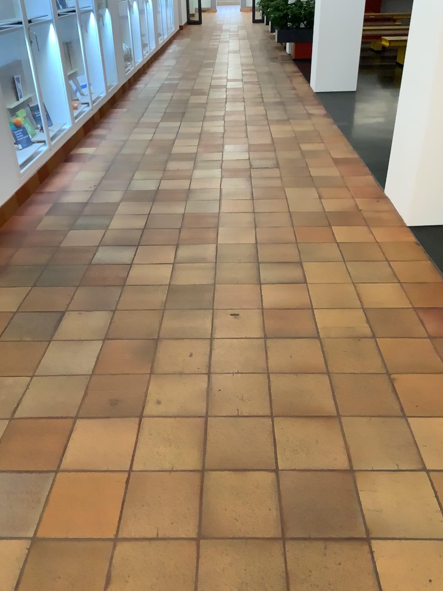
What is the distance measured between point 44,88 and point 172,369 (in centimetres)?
314

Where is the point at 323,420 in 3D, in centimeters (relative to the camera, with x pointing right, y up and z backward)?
(38, -47, -192)

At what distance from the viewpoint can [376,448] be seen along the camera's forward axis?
1.79 m

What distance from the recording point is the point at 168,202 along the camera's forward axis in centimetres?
380

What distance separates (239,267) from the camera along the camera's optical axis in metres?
2.94

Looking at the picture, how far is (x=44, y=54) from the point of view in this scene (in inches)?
163

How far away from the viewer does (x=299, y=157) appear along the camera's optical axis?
4615 millimetres

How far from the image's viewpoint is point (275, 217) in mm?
3526

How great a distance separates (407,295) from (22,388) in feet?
6.23

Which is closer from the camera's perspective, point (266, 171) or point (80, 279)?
point (80, 279)

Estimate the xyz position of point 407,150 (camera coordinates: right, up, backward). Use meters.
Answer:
(1.16, 0.91, -3.15)

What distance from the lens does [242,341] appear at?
7.72 feet

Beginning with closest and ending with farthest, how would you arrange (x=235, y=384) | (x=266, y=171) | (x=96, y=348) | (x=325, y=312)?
(x=235, y=384) < (x=96, y=348) < (x=325, y=312) < (x=266, y=171)

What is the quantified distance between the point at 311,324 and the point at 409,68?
5.74 feet

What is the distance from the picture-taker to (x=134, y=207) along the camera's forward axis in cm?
375

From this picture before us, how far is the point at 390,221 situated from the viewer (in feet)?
11.2

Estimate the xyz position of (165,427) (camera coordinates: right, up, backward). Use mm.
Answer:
(-209, -495, -1922)

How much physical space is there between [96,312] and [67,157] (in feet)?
8.94

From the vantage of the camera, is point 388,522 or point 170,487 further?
point 170,487

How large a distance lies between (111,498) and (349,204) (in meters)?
2.74

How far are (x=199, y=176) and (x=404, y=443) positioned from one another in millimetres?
3003

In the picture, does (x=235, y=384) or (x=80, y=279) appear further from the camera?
(x=80, y=279)

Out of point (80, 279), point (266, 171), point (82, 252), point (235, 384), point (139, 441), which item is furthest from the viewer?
point (266, 171)
